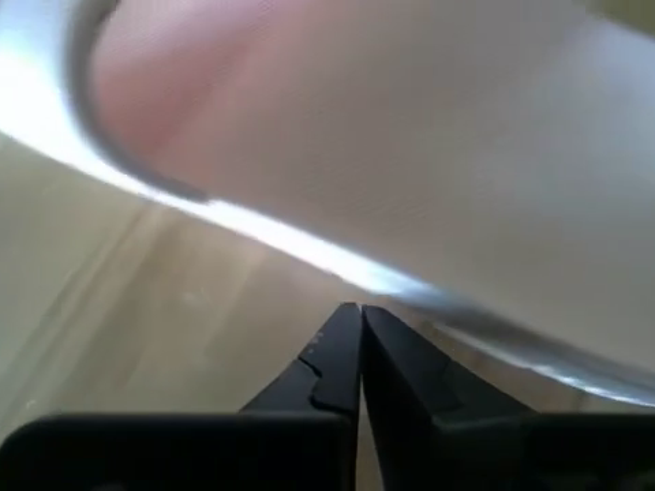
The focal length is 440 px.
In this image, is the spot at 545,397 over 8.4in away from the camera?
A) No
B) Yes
A) No
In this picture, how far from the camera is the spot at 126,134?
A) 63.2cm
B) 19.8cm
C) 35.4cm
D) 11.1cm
D) 11.1cm
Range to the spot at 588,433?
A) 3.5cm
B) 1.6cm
A) 3.5cm
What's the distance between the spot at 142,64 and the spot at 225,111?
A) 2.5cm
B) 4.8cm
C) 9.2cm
A) 2.5cm
